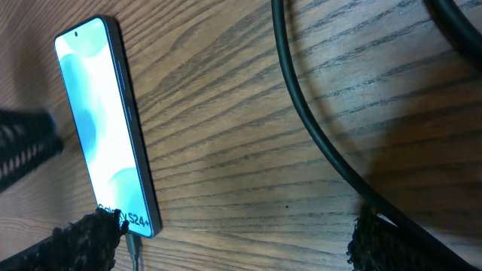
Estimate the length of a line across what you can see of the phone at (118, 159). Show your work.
Actual size ≈ 15.8 cm
Opposite edges: (82, 22), (139, 234)
Apparent size = sqrt((139 - 82)^2 + (234 - 22)^2) = 220 px
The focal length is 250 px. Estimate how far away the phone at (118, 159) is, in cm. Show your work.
Distance from the camera = focal length * actual size / apparent size = 250 * 15.8 / 220 = 18.0 cm
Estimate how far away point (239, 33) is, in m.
0.12
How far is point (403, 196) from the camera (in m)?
0.10
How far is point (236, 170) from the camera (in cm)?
13.8
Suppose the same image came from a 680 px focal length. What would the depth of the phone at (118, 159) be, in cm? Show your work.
Distance from the camera = focal length * actual size / apparent size = 680 * 15.8 / 220 = 48.8 cm
